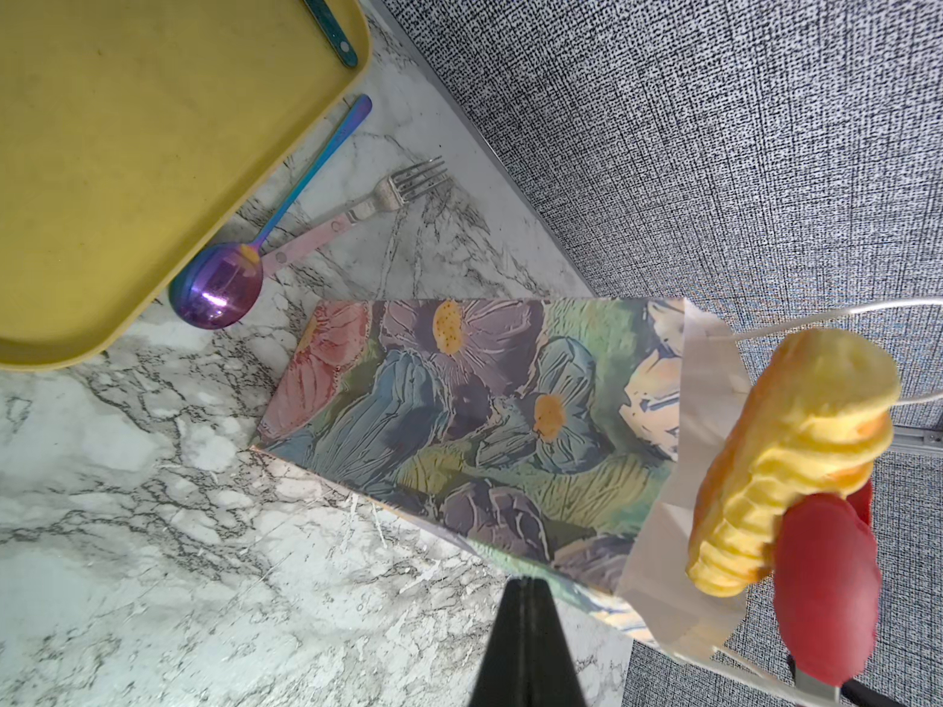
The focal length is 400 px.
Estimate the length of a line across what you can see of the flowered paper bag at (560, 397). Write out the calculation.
Physical size ~ 9.8 cm
Edge pixels: (483, 555), (610, 299)
Size in pixels = sqrt((610 - 483)**2 + (555 - 299)**2) = 286 px
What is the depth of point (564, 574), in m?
0.12
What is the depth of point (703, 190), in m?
0.45
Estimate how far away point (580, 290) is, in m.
0.59
